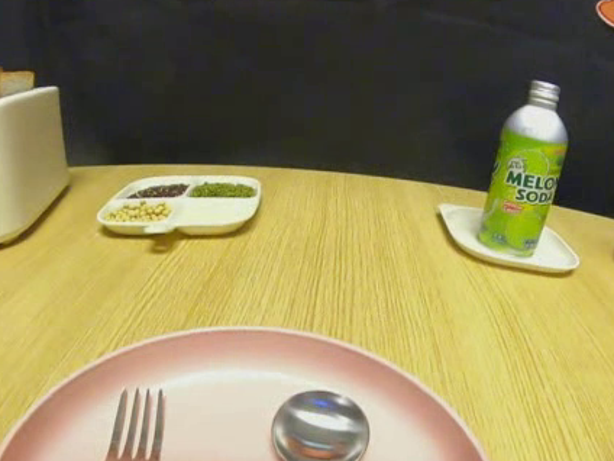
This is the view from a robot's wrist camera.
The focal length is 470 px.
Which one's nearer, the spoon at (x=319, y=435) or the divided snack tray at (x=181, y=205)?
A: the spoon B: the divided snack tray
A: the spoon

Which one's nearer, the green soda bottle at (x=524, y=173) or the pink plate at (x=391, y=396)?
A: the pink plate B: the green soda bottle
A: the pink plate

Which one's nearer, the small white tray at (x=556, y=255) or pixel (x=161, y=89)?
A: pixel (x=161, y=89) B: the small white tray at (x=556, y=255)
B: the small white tray at (x=556, y=255)

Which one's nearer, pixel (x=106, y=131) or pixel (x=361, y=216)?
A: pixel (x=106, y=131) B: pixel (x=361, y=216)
B: pixel (x=361, y=216)

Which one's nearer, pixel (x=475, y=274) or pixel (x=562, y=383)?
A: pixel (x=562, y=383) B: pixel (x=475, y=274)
A: pixel (x=562, y=383)

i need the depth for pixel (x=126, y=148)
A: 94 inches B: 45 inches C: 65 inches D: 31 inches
D: 31 inches

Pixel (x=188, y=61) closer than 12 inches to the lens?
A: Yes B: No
B: No

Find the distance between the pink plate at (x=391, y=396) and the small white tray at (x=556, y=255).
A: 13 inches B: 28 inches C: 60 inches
A: 13 inches

